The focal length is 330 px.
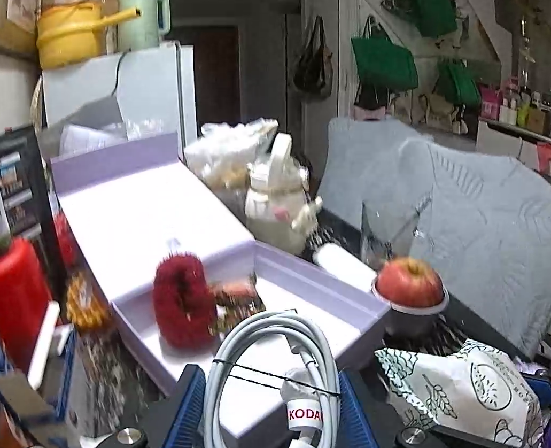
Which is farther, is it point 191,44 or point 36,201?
point 191,44

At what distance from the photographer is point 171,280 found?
0.332m

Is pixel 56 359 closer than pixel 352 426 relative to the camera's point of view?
No

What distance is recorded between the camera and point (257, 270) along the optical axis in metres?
0.474

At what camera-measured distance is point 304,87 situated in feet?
7.342

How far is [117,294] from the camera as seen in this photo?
332mm

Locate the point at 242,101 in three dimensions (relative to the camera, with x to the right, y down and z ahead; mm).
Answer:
(-382, -1508, 3819)

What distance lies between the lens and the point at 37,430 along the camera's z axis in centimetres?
16.8

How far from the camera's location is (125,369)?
30.4 centimetres

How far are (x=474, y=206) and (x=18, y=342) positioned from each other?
2.331 ft

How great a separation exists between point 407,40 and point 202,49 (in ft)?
7.765

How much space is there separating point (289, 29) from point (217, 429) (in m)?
3.391

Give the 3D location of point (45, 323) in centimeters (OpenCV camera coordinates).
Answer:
(-20.2, 7.7, 22.7)

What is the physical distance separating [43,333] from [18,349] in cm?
6.5

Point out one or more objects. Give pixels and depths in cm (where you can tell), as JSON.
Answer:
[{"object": "red fluffy scrunchie", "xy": [182, 301], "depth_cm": 32.8}, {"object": "open lilac box", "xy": [311, 301], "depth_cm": 41.2}, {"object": "coiled white cable", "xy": [264, 402]}, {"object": "red canister", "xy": [1, 279], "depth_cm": 22.1}]

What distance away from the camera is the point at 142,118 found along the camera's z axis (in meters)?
0.981

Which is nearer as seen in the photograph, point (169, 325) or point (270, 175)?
point (169, 325)

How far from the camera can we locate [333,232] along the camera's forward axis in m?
0.640
